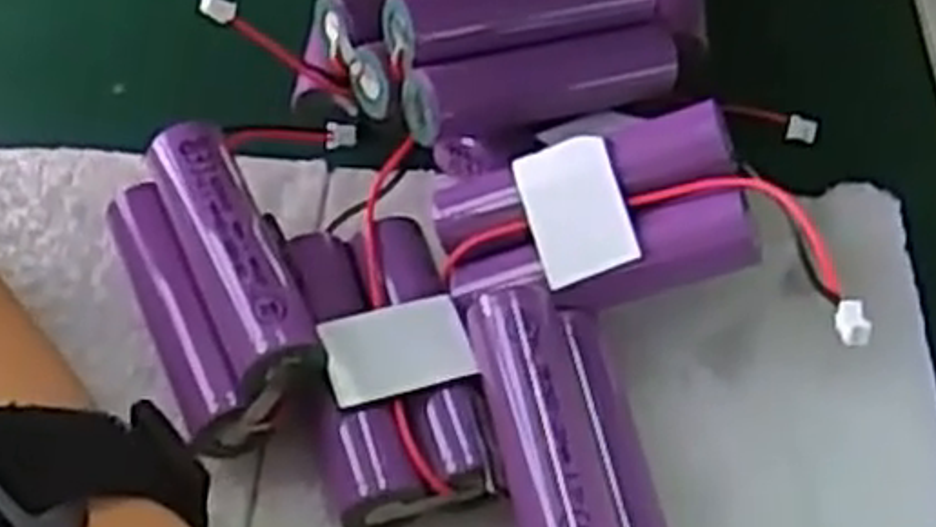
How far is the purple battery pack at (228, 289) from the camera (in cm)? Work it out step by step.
Edge pixels: (155, 136), (268, 431)
Physical size ≈ 6.7 cm
Apparent size = √((268 − 155)² + (431 − 136)²) = 316 px
Focal length ≈ 1310 px
Depth = focal length × physical size / apparent size = 1310 × 6.7 / 316 = 27.8 cm
